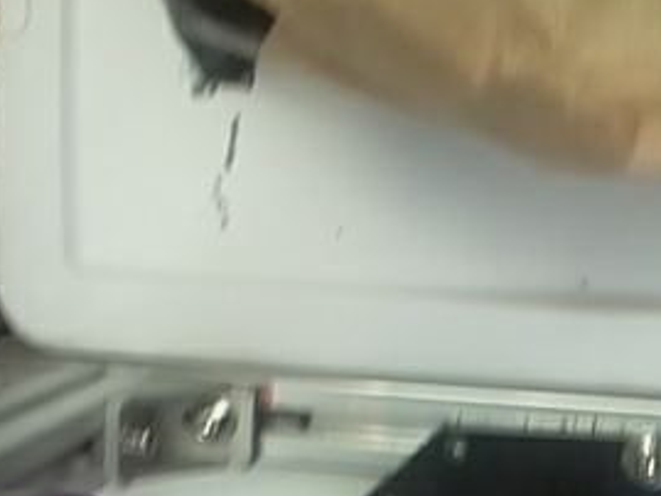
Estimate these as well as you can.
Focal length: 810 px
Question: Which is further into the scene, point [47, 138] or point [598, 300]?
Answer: Point [47, 138]

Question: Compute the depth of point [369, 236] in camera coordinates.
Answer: 10.0 inches

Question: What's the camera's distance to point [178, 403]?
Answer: 10.7 inches

